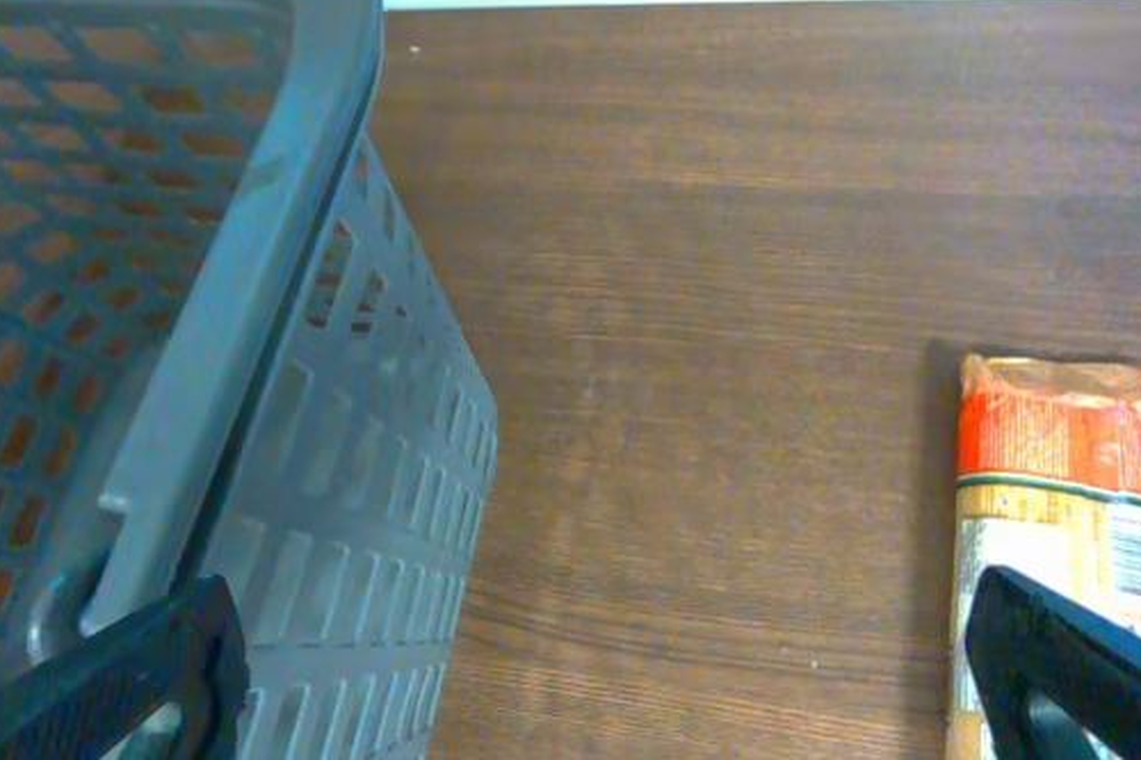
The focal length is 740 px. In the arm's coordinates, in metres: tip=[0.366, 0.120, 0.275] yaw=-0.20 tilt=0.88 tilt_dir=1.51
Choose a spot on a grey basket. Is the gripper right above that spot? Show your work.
Grey basket: pixel (183, 386)
Where the gripper would land: (705, 658)
Error right in the image ≈ -0.070 m
Error up in the image ≈ 0.036 m
Image right, in the arm's axes = (cos(yaw), sin(yaw)) = (cos(-0.20), sin(-0.20)) = (0.980, -0.199)
Image up, in the arm's axes = (-sin(yaw), cos(yaw)) = (0.199, 0.980)
Move = error right · image right + error up · image up = -0.070 · (0.980, -0.199) + 0.036 · (0.199, 0.980) = (-0.061, 0.049) m
Goal = tip + move = (0.366, 0.120) + (-0.061, 0.049) = (0.305, 0.169) m
Distance to move = √((-0.061)² + 0.049²) = 0.078 m
Lined up (within 0.02 m)? 0.078 ≥ 0.02, so no
